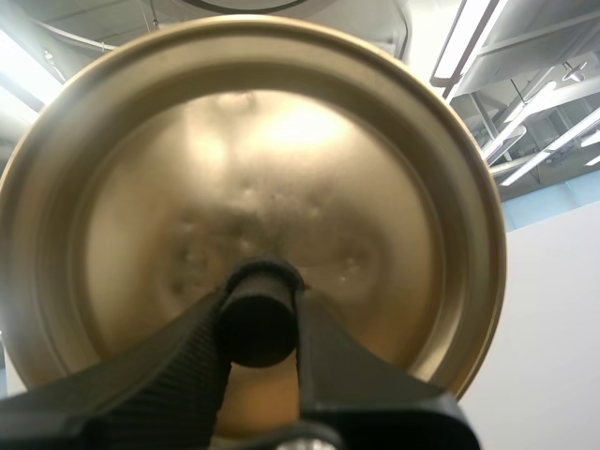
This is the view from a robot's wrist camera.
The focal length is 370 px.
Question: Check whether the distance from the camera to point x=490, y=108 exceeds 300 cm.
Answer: yep

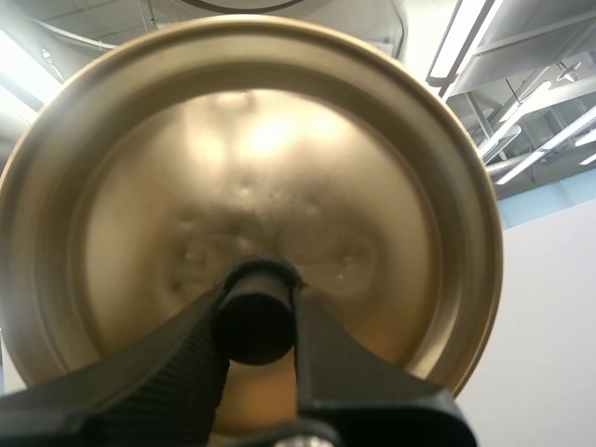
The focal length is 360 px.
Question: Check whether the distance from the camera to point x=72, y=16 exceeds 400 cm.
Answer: nope

